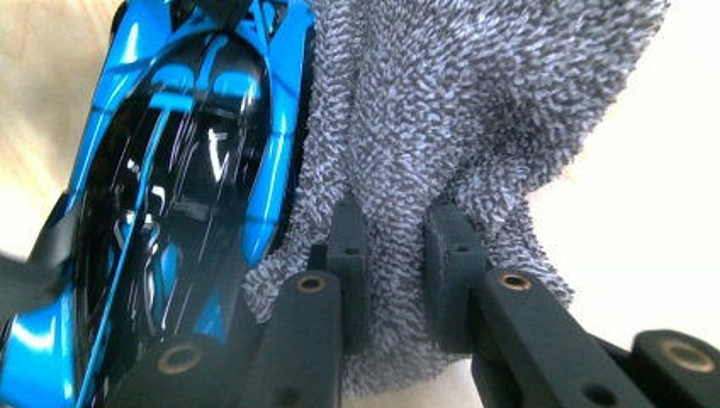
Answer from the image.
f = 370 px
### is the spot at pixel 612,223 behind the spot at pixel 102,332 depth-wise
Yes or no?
Yes.

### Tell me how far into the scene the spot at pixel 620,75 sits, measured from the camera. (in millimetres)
67 mm.

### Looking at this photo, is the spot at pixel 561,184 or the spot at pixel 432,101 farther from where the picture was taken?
The spot at pixel 561,184.

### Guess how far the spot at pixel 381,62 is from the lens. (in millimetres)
80 mm.

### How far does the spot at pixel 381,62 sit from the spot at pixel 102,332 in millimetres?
88 mm.

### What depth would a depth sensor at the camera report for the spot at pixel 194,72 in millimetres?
109 mm.

